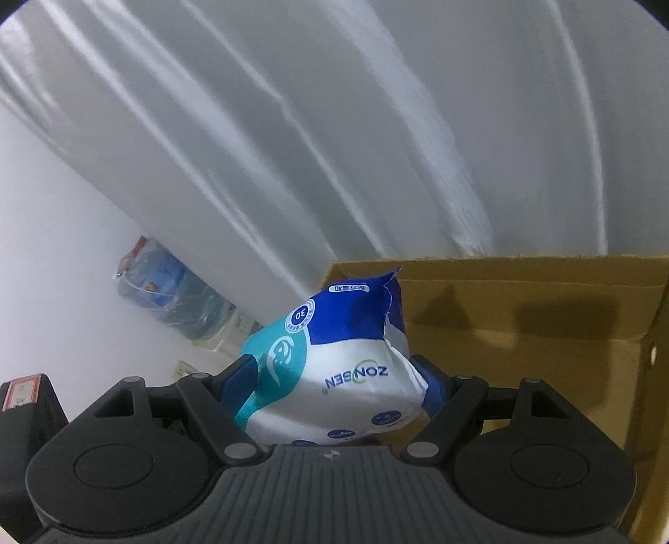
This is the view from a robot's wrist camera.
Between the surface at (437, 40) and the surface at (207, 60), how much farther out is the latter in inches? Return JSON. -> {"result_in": 4.0}
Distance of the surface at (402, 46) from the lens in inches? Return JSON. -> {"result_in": 8.3}
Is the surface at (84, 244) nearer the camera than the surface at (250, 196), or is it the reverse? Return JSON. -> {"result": "surface at (250, 196)"}
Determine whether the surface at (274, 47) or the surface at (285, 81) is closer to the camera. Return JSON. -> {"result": "surface at (274, 47)"}
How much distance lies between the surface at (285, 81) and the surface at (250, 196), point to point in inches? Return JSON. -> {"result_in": 8.4}
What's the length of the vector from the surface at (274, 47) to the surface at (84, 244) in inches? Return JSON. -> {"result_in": 36.6}
